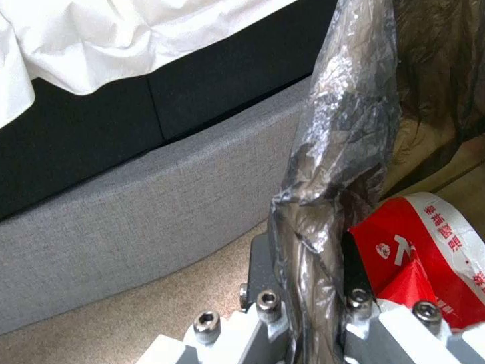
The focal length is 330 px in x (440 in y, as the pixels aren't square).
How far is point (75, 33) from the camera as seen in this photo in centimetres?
27.3

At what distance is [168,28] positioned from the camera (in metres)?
0.325

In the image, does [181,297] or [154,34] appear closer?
[154,34]

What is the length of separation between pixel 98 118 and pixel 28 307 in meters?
0.251

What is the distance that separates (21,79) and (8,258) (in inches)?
9.23

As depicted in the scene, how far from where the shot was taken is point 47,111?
13.53 inches

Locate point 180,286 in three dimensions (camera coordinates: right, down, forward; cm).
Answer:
(-9.0, 11.5, 48.5)

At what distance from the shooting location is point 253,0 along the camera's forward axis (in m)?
0.339

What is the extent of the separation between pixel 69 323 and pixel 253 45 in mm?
387

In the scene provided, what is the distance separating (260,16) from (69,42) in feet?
0.585

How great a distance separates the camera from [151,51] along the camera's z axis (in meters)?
0.324

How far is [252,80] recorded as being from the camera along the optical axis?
16.00 inches

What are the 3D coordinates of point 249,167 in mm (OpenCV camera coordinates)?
(11, -14, 442)

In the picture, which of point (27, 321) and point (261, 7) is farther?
point (27, 321)

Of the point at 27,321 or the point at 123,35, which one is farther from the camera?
the point at 27,321

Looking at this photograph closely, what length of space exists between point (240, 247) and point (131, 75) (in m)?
0.261

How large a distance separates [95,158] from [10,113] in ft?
0.394

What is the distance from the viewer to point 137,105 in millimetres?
371

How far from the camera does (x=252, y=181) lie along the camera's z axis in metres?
0.456

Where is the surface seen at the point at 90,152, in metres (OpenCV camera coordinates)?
(-0.168, -0.024, 0.379)

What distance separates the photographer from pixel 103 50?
293 millimetres
